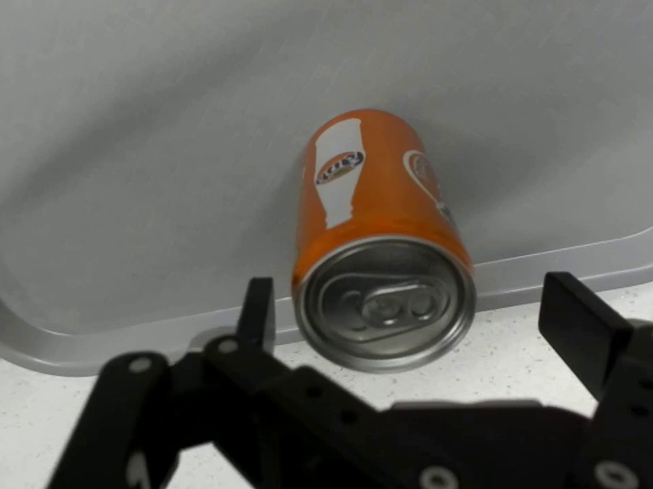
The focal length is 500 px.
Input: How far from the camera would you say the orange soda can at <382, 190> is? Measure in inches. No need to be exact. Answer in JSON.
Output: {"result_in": 6}
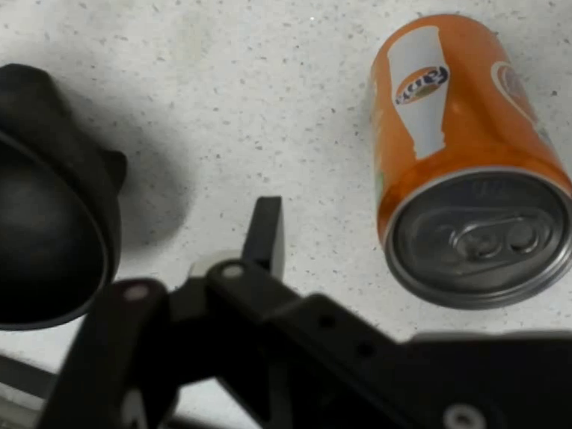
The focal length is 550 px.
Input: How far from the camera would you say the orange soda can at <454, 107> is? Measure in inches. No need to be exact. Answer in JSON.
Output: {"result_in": 6}
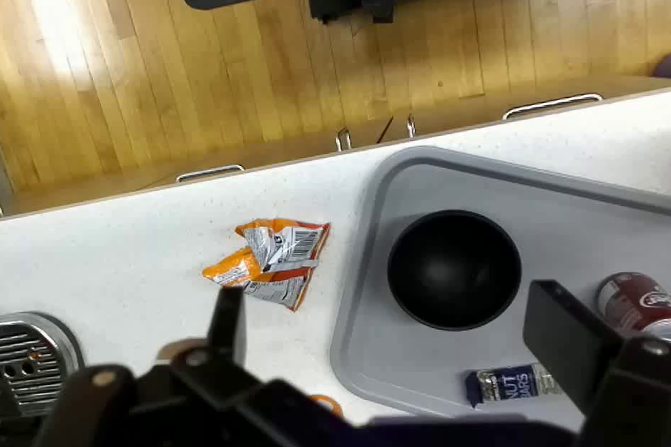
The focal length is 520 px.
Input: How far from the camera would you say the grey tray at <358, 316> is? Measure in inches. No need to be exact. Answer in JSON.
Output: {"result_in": 24}
